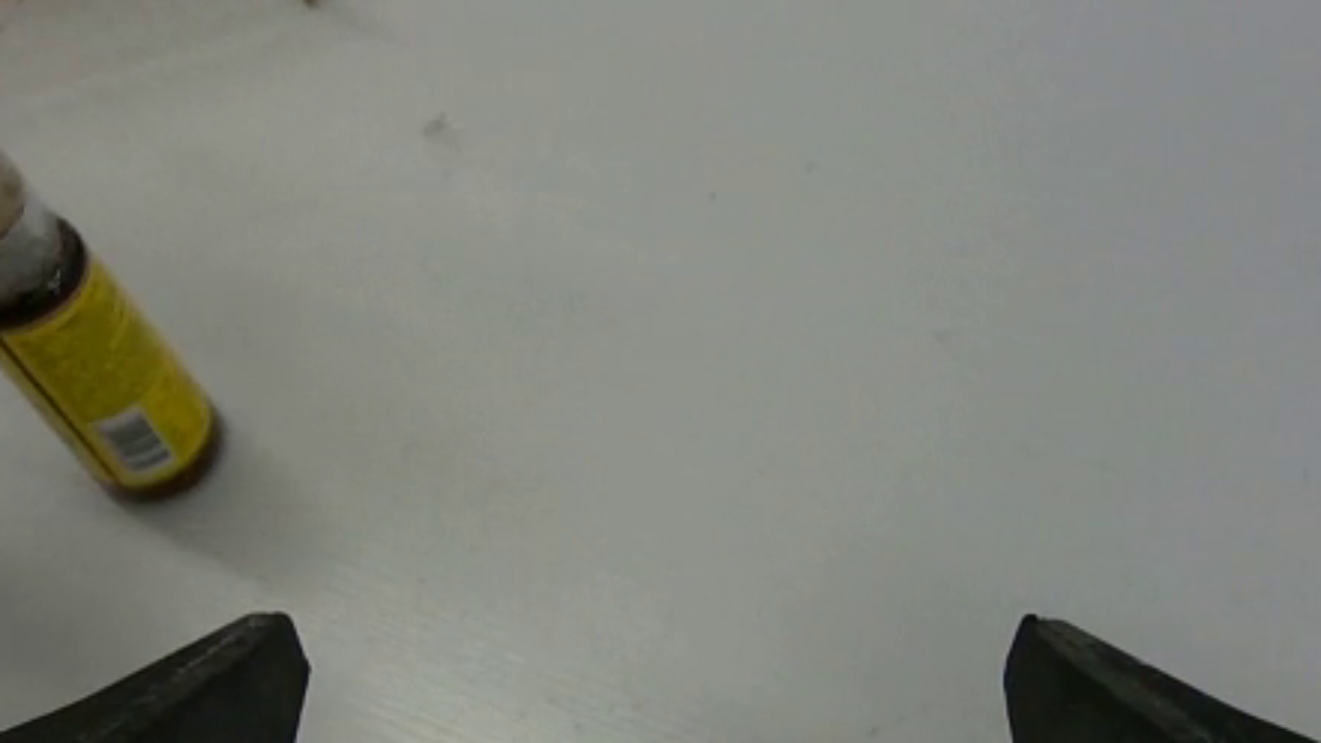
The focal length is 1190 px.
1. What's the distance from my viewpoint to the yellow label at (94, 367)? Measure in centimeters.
about 31.9 centimeters
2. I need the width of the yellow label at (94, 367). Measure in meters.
about 0.038 meters
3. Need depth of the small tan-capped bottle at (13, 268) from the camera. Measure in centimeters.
about 28.5 centimeters
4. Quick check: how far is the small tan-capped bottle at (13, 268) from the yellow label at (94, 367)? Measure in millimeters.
about 40 millimeters
